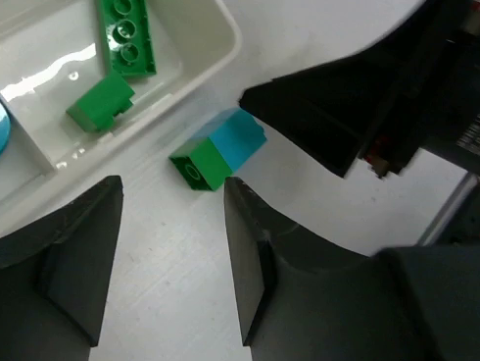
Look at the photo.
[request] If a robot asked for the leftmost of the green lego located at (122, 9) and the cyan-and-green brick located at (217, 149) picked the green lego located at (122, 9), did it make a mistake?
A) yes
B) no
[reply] B
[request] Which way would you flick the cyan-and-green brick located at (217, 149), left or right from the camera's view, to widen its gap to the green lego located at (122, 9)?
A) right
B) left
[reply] A
